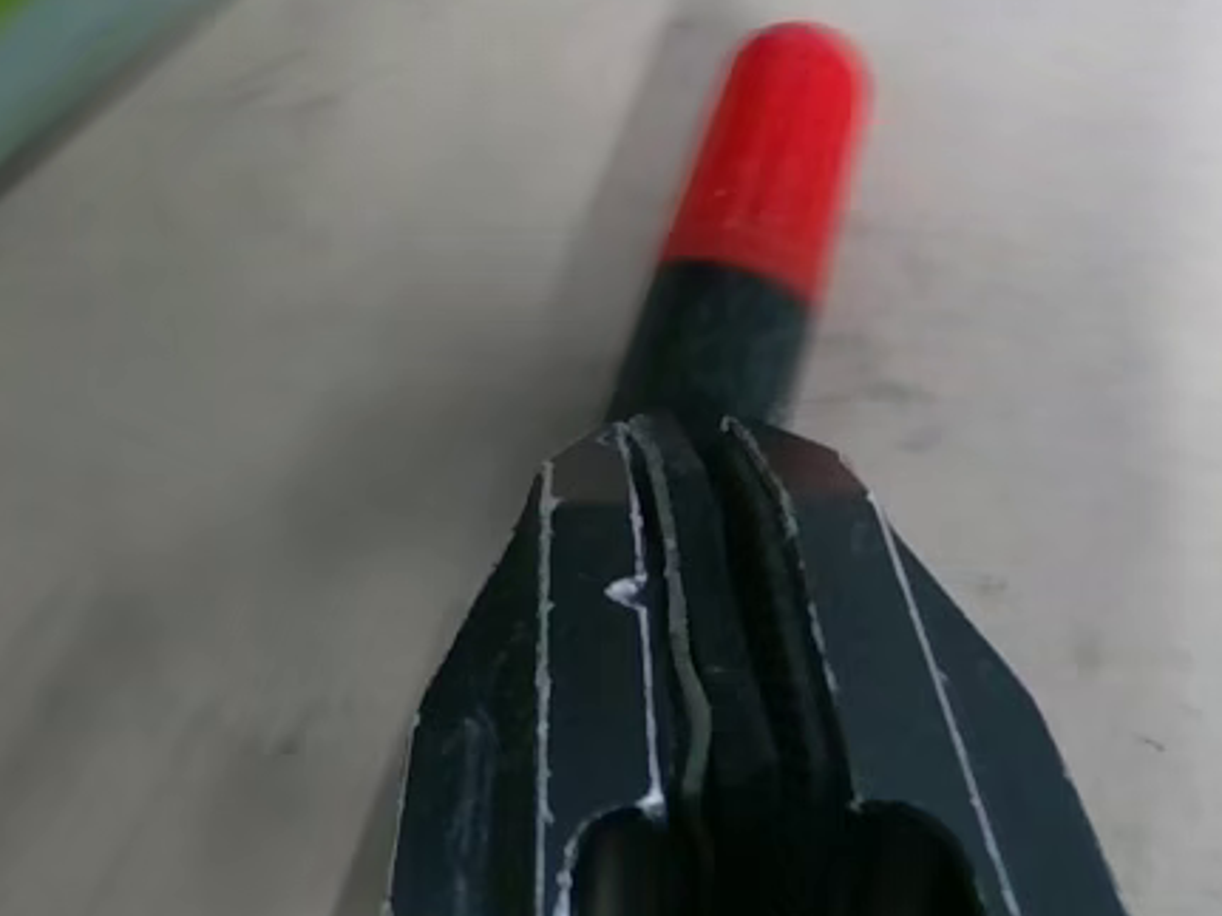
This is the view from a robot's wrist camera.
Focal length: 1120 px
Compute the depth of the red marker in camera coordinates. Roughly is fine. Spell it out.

Four inches.

